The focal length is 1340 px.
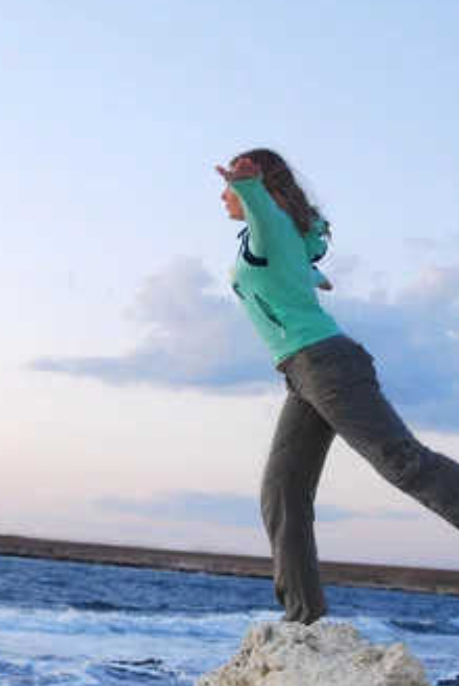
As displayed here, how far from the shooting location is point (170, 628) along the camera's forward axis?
94.4ft

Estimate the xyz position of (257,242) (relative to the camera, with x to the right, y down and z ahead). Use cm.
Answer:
(11, -39, 525)

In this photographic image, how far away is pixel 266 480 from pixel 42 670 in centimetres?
1048

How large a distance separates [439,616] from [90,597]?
48.3ft

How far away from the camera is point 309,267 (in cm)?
538

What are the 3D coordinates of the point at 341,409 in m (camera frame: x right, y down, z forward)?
(0.42, 0.25, 5.05)

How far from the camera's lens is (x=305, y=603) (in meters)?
5.22

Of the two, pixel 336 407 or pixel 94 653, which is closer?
pixel 336 407

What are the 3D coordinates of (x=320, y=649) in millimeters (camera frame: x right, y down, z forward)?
(287, 969, 4189)

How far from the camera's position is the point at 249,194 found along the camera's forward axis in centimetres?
508

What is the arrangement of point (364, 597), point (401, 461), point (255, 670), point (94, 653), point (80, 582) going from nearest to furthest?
point (255, 670), point (401, 461), point (94, 653), point (80, 582), point (364, 597)

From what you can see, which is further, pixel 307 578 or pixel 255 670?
pixel 307 578

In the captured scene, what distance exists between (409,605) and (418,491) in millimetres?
53927

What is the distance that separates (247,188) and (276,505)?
1.29 metres

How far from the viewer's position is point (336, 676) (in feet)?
13.1

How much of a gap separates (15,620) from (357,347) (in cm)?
2139

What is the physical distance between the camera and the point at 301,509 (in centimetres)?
539

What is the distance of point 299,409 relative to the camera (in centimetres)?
539

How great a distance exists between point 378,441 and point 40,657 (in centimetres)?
1315

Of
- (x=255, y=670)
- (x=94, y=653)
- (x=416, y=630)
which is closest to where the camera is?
(x=255, y=670)

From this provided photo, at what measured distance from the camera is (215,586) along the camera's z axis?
59182mm

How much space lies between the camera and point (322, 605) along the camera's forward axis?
5245 millimetres

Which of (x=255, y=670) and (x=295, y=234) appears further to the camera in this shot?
(x=295, y=234)
